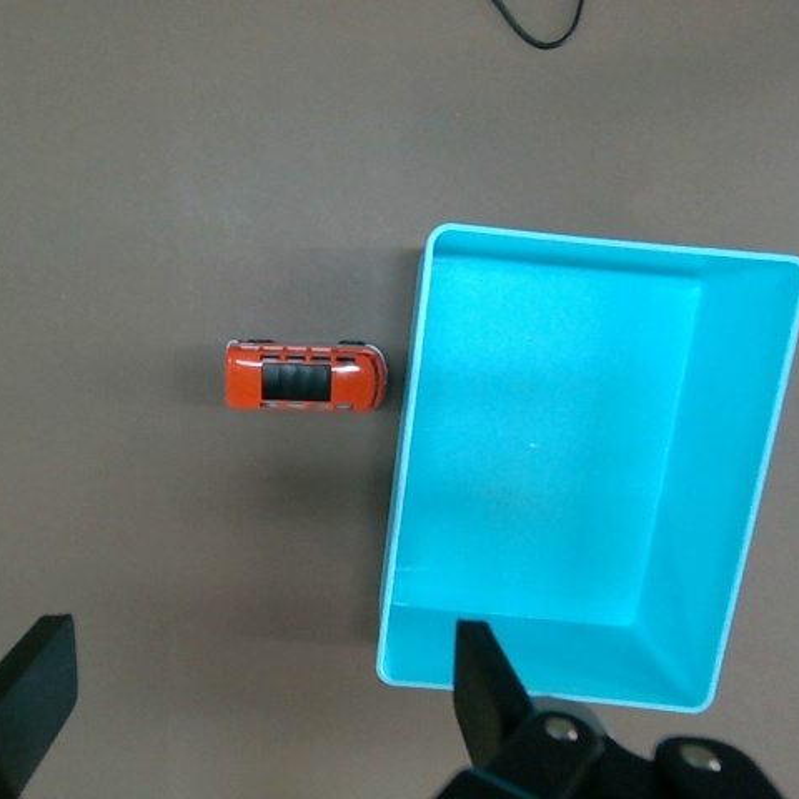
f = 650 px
the box at pixel (578, 485) lateral displacement from the gripper axis: right 230 millimeters
jaw tips to the box at pixel (578, 485) forward along the approach axis: 355 millimeters
